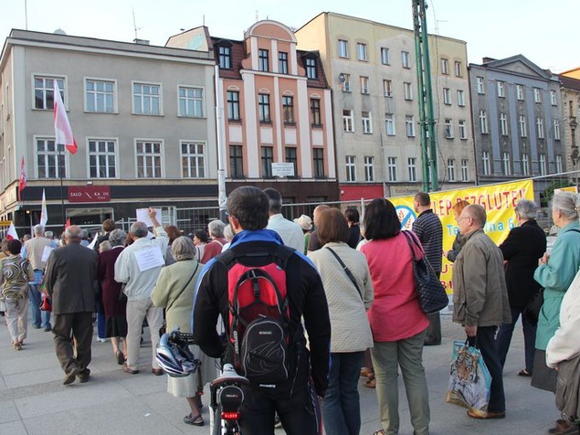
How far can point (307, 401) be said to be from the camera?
2.82 meters

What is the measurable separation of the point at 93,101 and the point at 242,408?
94.0 feet

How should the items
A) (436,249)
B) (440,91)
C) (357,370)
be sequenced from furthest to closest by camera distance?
1. (440,91)
2. (436,249)
3. (357,370)

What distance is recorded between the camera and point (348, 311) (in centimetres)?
395

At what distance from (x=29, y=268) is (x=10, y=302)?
0.98m

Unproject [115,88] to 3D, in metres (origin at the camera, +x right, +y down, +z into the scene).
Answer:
(-9.18, -6.81, 29.21)

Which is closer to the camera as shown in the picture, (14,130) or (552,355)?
(552,355)

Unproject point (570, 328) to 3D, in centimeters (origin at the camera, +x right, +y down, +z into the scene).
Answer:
(137, 54, 263)

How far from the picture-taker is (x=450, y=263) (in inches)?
361

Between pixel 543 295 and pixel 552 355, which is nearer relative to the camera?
pixel 552 355

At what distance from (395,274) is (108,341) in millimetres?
6975

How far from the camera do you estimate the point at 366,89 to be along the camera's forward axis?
37.9 meters

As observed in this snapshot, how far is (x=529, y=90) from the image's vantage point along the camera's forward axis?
4564cm

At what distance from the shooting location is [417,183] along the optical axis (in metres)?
39.5

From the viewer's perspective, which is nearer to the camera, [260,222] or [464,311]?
[260,222]

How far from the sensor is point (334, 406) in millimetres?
3873

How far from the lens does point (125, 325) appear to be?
7712mm

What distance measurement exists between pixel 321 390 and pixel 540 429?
99.6 inches

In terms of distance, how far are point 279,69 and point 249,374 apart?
33344mm

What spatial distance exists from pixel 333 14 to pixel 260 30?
586cm

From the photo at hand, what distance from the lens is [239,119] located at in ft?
108

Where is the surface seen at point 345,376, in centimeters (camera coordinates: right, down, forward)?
(40, 115, 396)

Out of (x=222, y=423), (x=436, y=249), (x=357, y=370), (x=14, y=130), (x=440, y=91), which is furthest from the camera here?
(x=440, y=91)
